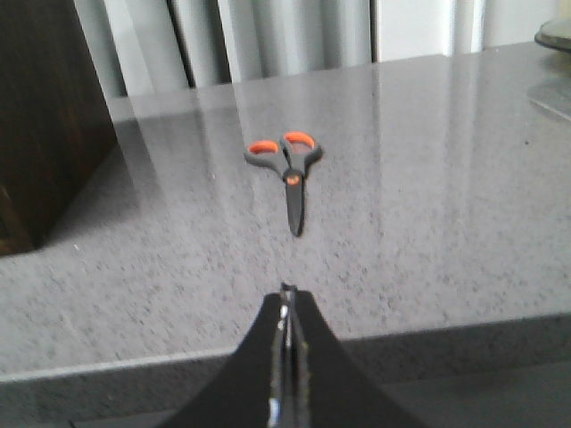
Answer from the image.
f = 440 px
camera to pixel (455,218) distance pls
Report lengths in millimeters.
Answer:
324 mm, roughly.
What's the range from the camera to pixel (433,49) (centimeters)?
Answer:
Around 83.5 cm.
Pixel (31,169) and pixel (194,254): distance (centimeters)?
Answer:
They're about 16.0 cm apart.
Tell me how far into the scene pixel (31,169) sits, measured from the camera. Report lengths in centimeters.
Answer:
Roughly 36.0 cm from the viewpoint.
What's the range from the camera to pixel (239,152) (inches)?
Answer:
It's 19.4 in away.
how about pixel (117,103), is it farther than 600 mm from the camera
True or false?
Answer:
True.
